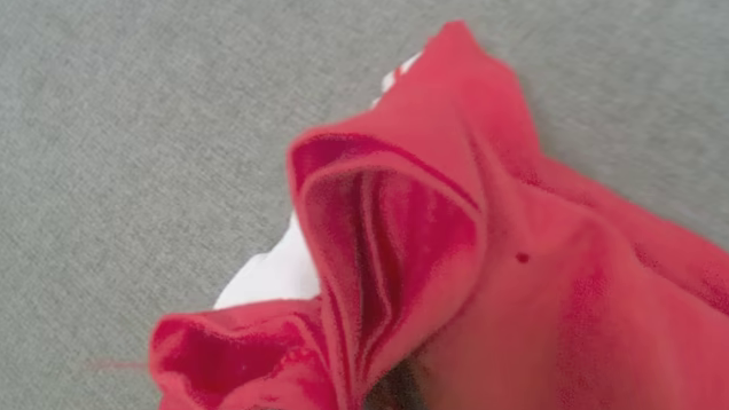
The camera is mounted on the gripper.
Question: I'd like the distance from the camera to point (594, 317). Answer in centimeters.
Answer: 12.8 centimeters

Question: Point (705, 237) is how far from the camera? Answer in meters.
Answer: 0.157 meters

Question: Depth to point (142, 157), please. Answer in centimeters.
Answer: 21.8 centimeters

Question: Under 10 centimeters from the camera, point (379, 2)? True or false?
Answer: false

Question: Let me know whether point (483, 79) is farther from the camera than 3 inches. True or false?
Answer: true

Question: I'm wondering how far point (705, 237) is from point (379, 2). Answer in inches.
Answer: 5.1 inches

